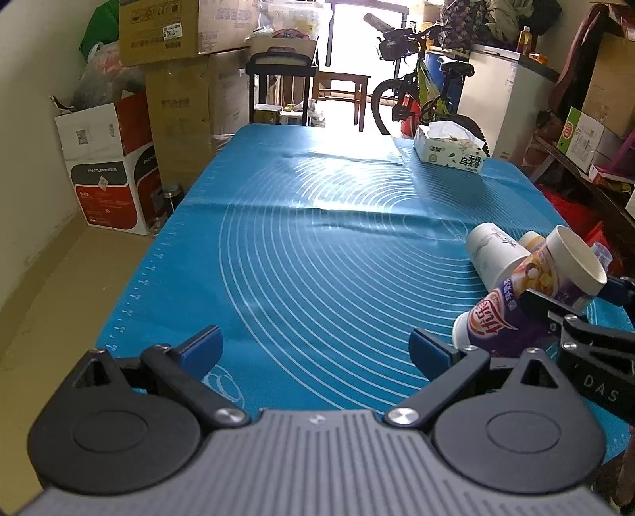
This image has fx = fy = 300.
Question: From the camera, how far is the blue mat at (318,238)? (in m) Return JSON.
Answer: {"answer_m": 0.334}

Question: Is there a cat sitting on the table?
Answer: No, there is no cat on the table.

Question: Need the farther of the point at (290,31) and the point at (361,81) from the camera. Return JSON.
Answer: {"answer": "point at (361,81)"}

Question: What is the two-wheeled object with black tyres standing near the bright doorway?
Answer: A bicycle

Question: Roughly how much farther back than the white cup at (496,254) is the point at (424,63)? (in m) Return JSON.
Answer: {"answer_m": 0.907}

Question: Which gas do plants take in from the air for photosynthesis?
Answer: Carbon dioxide

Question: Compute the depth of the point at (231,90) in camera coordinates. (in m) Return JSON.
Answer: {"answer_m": 0.800}

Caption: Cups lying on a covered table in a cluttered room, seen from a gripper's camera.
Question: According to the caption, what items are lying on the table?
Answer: Cups

